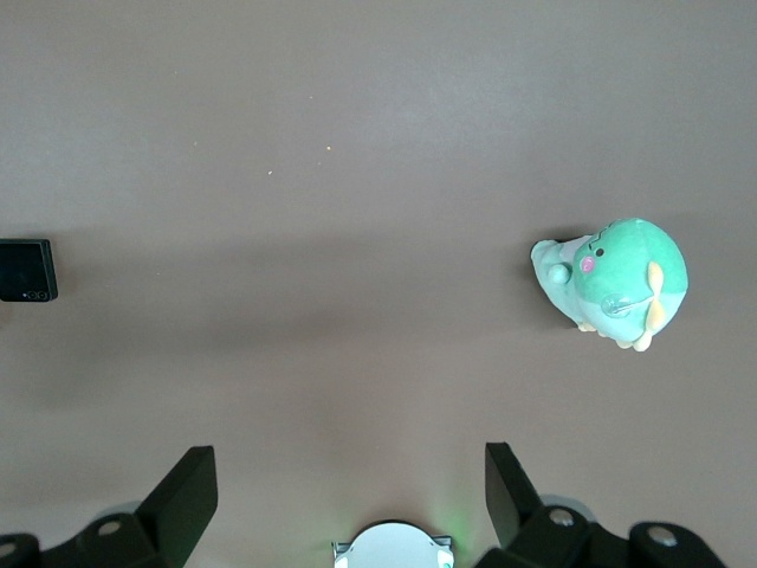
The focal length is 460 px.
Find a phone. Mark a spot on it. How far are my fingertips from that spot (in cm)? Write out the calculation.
Where the fingertips would meet: pixel (351, 452), depth ≈ 16.4 cm
Phone: pixel (26, 270), depth ≈ 59.9 cm
Forward = object depth − fingertip depth = 59.9 − 16.4 = 43.5 cm
Right of the fingertips ≈ -45.8 cm
Down from the fingertips ≈ -8.0 cm
Total distance = √(forward² + right² + down²) = √(43.5² + (-45.8)² + (-8.0)²) = 63.7 cm
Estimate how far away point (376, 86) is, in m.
0.55
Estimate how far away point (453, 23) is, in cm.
53.1
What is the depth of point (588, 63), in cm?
54.0
